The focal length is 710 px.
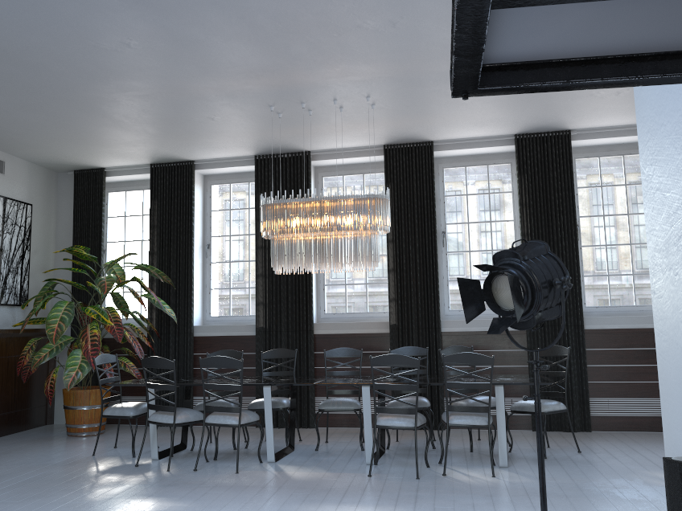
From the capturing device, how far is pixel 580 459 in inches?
245

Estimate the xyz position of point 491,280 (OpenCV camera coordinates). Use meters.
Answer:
(0.68, 0.11, 3.22)

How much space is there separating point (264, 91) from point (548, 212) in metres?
3.56

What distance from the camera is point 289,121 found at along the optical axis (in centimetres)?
741

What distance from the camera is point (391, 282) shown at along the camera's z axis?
8341mm

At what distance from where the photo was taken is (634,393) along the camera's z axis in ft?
25.2

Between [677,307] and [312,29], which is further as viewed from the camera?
[312,29]

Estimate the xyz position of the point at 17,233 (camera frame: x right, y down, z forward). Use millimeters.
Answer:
(-3920, -270, 8632)

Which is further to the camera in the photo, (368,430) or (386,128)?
(386,128)

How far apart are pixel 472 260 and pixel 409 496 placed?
4004mm

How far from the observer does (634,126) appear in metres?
7.82

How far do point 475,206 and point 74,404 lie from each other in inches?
204

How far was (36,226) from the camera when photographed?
29.9ft

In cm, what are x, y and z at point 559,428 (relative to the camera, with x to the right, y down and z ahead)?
(235, 186, 779)

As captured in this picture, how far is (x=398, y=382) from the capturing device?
20.0 feet

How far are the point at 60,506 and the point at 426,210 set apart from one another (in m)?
4.94

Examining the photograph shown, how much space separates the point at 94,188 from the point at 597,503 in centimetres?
722

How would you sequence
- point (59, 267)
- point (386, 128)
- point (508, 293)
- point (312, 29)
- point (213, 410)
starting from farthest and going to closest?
1. point (59, 267)
2. point (386, 128)
3. point (213, 410)
4. point (312, 29)
5. point (508, 293)

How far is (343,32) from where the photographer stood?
16.8 feet

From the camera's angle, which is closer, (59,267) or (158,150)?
(158,150)

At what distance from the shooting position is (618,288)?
8.13m

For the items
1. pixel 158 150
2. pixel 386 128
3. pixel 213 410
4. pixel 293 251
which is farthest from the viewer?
pixel 158 150

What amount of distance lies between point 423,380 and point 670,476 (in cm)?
371
